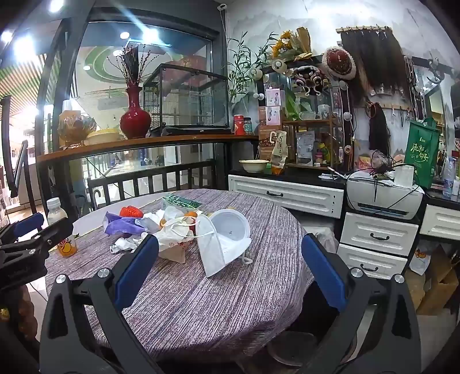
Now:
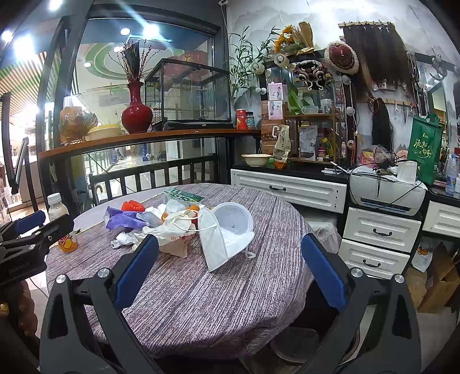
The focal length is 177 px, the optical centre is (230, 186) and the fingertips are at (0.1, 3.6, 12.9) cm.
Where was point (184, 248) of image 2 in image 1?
[182, 253]
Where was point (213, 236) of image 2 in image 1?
[211, 242]
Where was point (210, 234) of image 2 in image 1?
[207, 240]
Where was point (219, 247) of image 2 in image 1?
[216, 253]
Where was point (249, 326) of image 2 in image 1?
[246, 329]
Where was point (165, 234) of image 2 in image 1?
[163, 240]
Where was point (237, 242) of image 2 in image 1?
[234, 249]
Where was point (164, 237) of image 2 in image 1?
[162, 243]
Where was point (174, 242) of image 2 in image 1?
[172, 248]
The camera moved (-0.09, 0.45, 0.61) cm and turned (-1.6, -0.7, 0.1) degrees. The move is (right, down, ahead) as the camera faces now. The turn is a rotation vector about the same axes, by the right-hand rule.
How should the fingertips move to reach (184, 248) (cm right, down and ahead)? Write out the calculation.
In image 1: (182, 253)
Lens distortion: small
Without the rotation = (182, 253) rotated by (1.6, 0.7, -0.1) degrees = (185, 247)
Disparity in x = 185 − 184 = 1 px, too small to triangulate
Estimated depth ≈ 31.5 cm
Right of the camera ≈ -8.8 cm
Down from the camera ≈ 11.7 cm
From the fingertips = (right, down, depth) − fingertips = (-8.8, 11.7, 31.5) − (0.1, 3.6, 12.9) = (-8.9, 8.1, 18.6) cm
Between the fingers? no
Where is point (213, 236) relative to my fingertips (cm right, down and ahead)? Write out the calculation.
In image 1: (211, 242)
Lens distortion: small
Without the rotation = (211, 242) rotated by (1.6, 0.7, -0.1) degrees = (213, 237)
Disparity in y = 237 − 236 = 1 px, too small to triangulate
Estimated depth ≈ 26.6 cm
Right of the camera ≈ -2.6 cm
Down from the camera ≈ 7.7 cm
From the fingertips = (right, down, depth) − fingertips = (-2.6, 7.7, 26.6) − (0.1, 3.6, 12.9) = (-2.7, 4.1, 13.7) cm
Between the fingers? no
